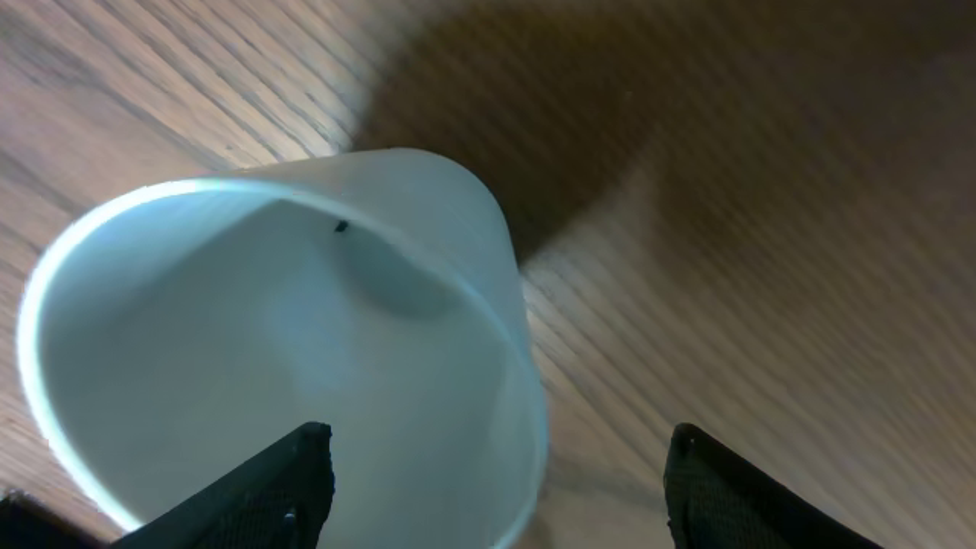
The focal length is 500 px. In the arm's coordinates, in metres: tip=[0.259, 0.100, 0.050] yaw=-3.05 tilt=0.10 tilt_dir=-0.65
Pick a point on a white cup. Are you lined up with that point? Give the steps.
White cup: at (302, 264)
Where the gripper would land: (514, 309)
Error right in the image ≈ -0.059 m
Error up in the image ≈ 0.018 m
Image right, in the arm's axes = (cos(yaw), sin(yaw)) = (cos(-3.05), sin(-3.05)) = (-0.996, -0.091)
Image up, in the arm's axes = (-sin(yaw), cos(yaw)) = (0.091, -0.996)
Move = error right × image right + error up × image up = -0.059 × (-0.996, -0.091) + 0.018 × (0.091, -0.996) = (0.060, -0.013) m
New position = tip + move = (0.259, 0.100) + (0.060, -0.013) = (0.319, 0.087) m
Distance to move = √(0.060² + (-0.013)²) = 0.061 m
Lined up (within 0.02 m)? 0.061 ≥ 0.02, so no
